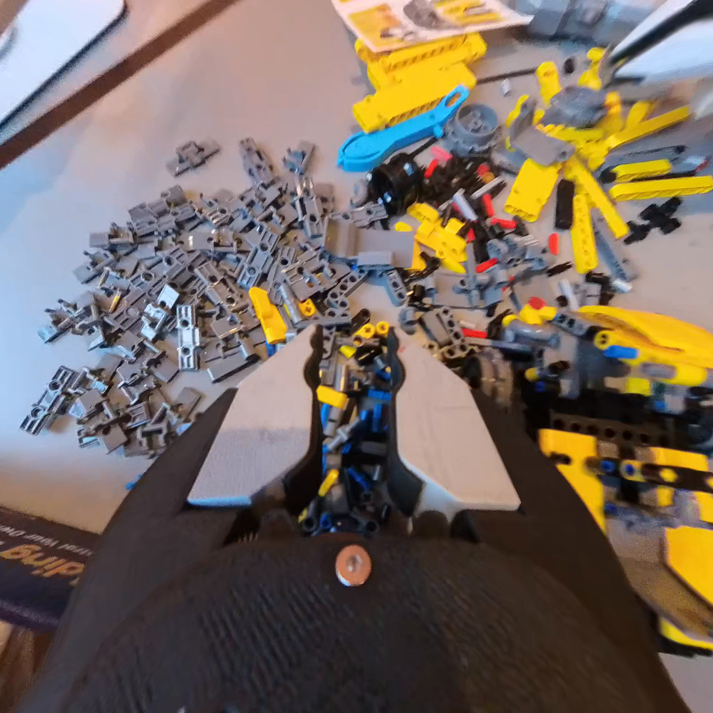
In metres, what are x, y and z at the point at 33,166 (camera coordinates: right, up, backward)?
(-0.228, 0.134, -0.211)

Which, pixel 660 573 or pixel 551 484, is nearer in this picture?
pixel 551 484

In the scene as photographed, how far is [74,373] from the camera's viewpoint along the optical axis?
169 millimetres

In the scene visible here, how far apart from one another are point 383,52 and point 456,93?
0.065 metres

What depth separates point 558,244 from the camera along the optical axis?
0.202 meters

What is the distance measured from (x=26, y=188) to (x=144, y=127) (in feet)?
0.295

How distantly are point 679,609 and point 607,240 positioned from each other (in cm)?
19.4

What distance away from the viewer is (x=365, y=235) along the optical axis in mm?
190

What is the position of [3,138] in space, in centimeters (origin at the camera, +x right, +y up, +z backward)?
(-25.5, 15.8, -21.7)

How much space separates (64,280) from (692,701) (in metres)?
0.409

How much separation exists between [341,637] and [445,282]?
182 millimetres

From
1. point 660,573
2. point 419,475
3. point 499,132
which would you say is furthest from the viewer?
point 499,132

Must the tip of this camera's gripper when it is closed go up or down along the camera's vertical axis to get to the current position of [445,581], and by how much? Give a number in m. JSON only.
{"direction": "down", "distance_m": 0.051}

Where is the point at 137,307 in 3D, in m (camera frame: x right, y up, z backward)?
(-0.129, 0.029, -0.177)

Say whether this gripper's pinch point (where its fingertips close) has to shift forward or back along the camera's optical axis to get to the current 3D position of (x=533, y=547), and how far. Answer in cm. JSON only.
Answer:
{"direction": "back", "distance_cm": 9.6}

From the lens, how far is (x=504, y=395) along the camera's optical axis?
14.0cm

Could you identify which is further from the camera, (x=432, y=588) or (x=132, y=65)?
(x=132, y=65)

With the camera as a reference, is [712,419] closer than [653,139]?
Yes

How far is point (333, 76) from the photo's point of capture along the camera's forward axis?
0.777 ft

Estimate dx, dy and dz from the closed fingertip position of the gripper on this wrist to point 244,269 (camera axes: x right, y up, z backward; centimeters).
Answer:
(-6.8, 3.9, -3.2)

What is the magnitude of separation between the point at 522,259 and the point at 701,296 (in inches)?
4.64

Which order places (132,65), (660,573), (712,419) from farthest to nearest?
(132,65) → (712,419) → (660,573)

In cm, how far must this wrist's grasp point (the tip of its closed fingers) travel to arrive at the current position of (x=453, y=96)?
19.2

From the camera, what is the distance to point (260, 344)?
18.0cm

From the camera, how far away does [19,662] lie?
0.103 metres

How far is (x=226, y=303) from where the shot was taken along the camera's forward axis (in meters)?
0.180

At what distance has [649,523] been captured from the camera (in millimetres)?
120
